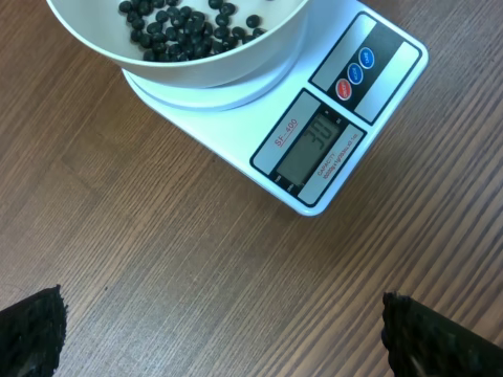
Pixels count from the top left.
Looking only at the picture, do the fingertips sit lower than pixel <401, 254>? Yes.
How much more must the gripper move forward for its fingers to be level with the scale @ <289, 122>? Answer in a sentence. The approach-axis offset between the TCP and the scale @ <289, 122> is 16.6 centimeters.
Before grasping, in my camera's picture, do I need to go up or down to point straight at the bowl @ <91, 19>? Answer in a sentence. In the camera picture, the jaws need to travel toward the bowl @ <91, 19> by going up.
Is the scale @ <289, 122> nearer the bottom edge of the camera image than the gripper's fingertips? No.
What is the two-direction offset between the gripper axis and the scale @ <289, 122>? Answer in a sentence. Aiming the tool tip at the scale @ <289, 122> without moving forward requires 4.1 centimeters to the right and 0.9 centimeters up.
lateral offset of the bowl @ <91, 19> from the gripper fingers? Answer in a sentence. With respect to the gripper tips, the lateral displacement of the bowl @ <91, 19> is 8.6 centimeters to the left.
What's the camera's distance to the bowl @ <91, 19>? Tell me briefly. The depth of the bowl @ <91, 19> is 20.8 centimeters.
